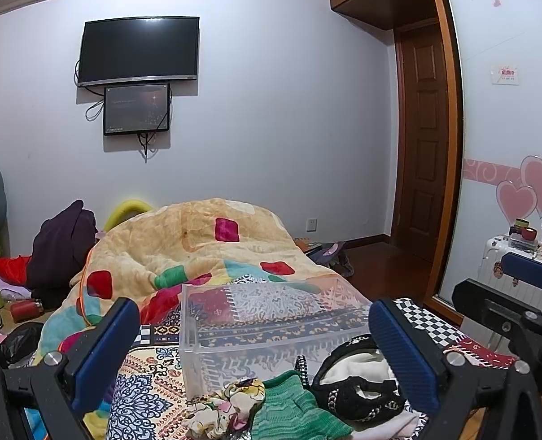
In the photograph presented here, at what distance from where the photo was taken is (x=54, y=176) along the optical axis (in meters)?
1.26

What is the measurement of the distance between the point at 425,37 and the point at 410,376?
2.52 m

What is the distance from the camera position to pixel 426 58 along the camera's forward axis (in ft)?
5.56

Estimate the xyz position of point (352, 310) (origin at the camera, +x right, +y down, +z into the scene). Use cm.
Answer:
(15.0, 16.4, 46.9)

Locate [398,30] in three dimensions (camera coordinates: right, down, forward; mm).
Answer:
(1169, -1684, 1843)

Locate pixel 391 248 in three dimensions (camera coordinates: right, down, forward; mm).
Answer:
(1100, 253, 2331)

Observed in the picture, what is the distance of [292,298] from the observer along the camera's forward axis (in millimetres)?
506

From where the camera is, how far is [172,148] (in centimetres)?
154.5

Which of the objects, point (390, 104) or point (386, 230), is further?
point (386, 230)

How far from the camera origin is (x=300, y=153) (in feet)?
6.28

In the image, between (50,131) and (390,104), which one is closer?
(50,131)

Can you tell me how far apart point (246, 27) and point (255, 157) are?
919 mm

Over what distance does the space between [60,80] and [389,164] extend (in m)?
2.63

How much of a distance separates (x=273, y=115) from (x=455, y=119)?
1148mm

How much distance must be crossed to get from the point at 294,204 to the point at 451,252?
113.7cm

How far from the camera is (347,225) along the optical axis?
2276 mm

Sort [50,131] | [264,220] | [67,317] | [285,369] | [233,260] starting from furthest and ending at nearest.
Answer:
[50,131] > [264,220] > [233,260] > [67,317] > [285,369]

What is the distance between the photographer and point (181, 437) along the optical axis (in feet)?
0.63

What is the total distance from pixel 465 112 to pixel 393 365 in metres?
1.46

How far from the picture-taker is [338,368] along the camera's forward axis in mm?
235

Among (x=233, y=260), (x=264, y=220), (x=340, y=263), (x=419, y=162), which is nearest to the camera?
(x=233, y=260)

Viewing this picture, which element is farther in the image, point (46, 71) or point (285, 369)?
point (46, 71)

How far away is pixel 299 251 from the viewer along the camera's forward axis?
0.97 metres
